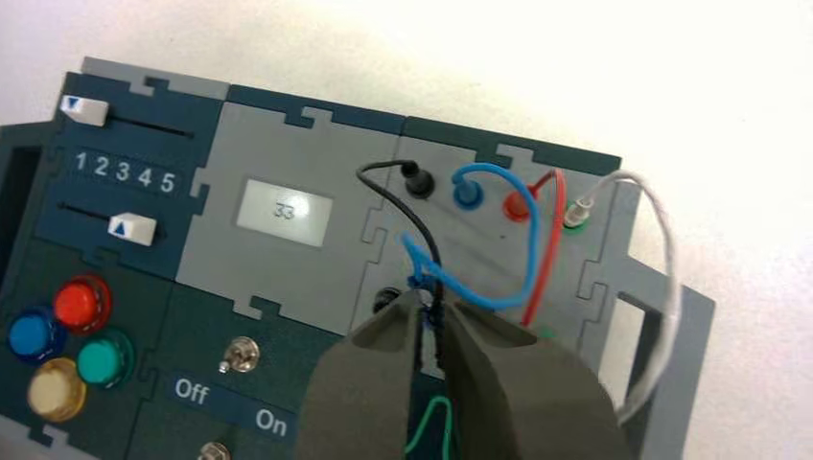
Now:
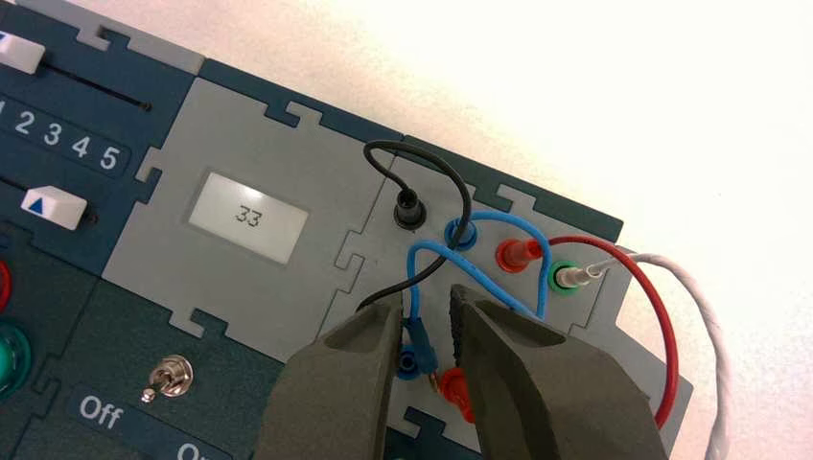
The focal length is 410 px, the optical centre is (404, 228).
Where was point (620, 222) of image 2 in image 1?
[618, 158]
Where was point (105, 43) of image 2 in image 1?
[151, 89]
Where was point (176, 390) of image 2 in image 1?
[247, 365]
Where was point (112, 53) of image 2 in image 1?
[157, 96]
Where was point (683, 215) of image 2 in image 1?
[704, 148]
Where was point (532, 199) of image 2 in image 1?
[530, 152]
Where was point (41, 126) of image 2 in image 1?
[113, 166]
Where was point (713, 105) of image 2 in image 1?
[721, 33]
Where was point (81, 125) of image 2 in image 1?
[143, 159]
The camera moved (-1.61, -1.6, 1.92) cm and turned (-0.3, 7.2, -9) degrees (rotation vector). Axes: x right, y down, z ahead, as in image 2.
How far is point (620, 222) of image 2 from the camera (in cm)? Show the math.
Match in image 1: (618, 158)
Lens distortion: small
Without the rotation = (618, 158) rotated by (0.3, -7.2, 9) degrees = (564, 188)
Shift in x = 564 - 620 = -56 px
Pixels from centre = 564 - 404 = 160 px
Depth = (focal length * move right - pixels from centre * move ahead) / shift = (410 * (-1.61) - 160 * 1.92) / (-56) = (-660.1 - 307.2) / (-56) = -967.3 / (-56) = 17.3 cm
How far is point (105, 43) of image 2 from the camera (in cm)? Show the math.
Match in image 1: (151, 89)
Lens distortion: small
Without the rotation = (151, 89) rotated by (0.3, -7.2, 9) degrees = (102, 28)
Shift in y = 28 - 43 = -15 px
Pixels from centre = 28 - 228 = -200 px
Depth = (focal length * move down - pixels from centre * move ahead) / shift = (410 * (-1.6) - (-200) * 1.92) / (-15) = (-656 - (-384)) / (-15) = -272 / (-15) = 18.1 cm
